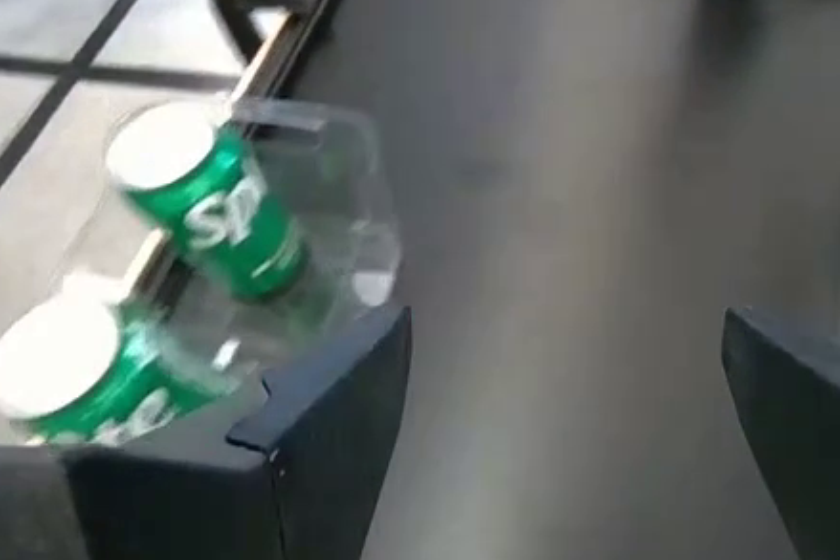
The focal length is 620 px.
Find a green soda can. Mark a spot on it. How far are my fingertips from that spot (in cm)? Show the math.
Where the fingertips would meet: at (570, 335), depth ≈ 11.0 cm
Green soda can: at (186, 174), depth ≈ 31.6 cm
Forward = object depth - fingertip depth = 31.6 - 11.0 = 20.6 cm
Right of the fingertips ≈ -17.7 cm
Down from the fingertips ≈ -4.6 cm
Total distance = √(forward² + right² + down²) = √(20.6² + (-17.7)² + (-4.6)²) = 27.5 cm
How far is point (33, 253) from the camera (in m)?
1.45
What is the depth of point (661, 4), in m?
0.54
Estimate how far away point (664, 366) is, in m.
0.37
